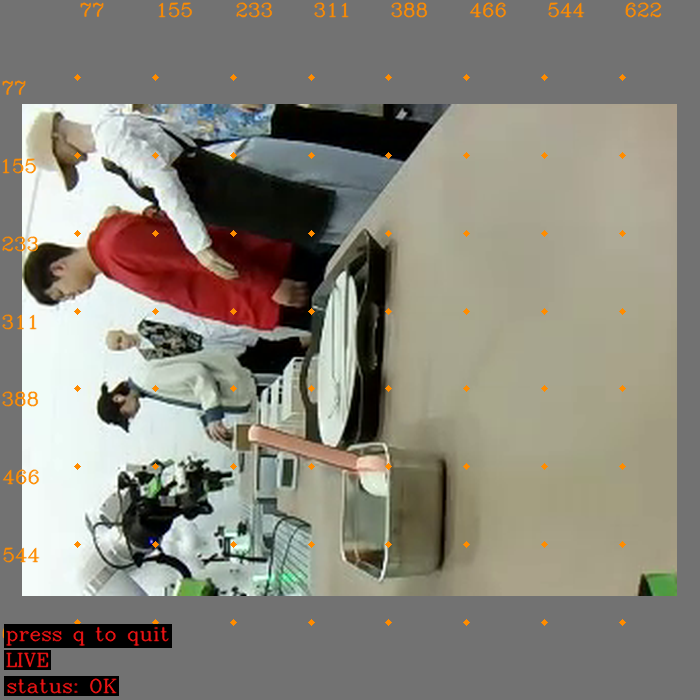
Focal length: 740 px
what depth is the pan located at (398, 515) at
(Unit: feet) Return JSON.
{"estimate_ft": 2}
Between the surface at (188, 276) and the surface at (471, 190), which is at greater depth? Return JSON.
{"estimate": "surface at (188, 276)"}
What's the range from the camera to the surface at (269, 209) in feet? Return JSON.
{"estimate_ft": 7}
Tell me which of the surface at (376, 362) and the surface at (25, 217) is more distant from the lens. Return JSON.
{"estimate": "surface at (25, 217)"}
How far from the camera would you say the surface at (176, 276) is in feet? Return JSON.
{"estimate_ft": 8}
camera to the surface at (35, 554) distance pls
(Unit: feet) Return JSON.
{"estimate_ft": 15}
